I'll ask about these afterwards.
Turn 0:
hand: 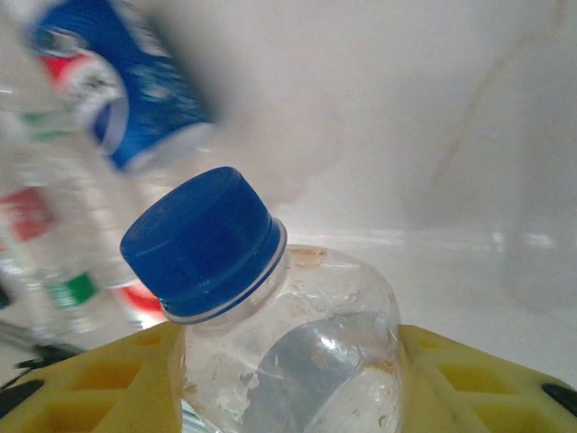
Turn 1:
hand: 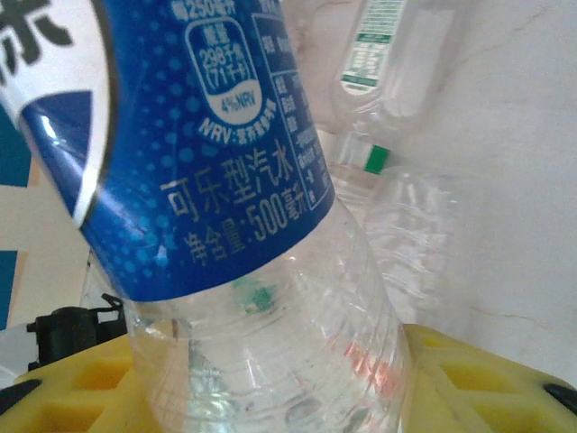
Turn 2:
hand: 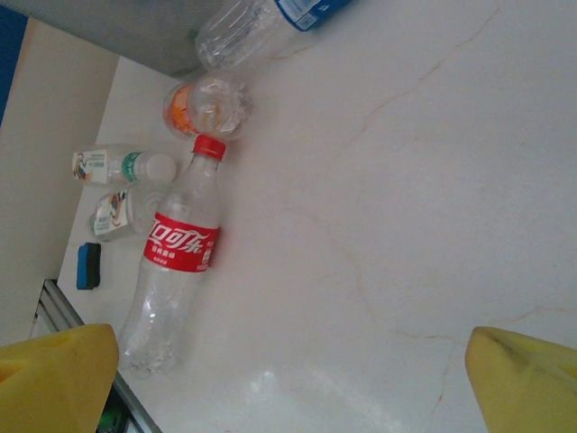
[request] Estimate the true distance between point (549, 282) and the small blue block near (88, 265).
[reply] Around 0.559 m.
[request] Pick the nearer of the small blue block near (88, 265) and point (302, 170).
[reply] Point (302, 170).
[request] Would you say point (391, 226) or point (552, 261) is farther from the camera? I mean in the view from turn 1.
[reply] Point (391, 226).
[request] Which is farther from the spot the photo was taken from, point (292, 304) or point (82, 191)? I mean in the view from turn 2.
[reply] Point (82, 191).
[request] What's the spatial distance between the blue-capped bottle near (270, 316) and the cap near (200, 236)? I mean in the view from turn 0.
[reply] Around 0.025 m.
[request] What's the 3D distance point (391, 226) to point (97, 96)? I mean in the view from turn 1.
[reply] Around 0.242 m.
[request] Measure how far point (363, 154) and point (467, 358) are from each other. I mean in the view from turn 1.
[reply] Around 0.187 m.
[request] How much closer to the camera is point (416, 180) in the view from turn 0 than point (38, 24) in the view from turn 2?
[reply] 0.423 m.
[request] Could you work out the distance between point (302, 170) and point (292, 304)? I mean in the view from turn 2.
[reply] Around 0.114 m.
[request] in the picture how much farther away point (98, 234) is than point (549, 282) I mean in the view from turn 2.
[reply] Around 0.249 m.
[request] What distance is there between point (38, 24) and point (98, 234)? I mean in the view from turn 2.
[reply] Around 0.421 m.
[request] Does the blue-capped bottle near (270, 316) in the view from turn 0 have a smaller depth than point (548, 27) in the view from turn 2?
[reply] Yes.
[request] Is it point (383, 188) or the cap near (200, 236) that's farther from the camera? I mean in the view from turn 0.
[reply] Point (383, 188).
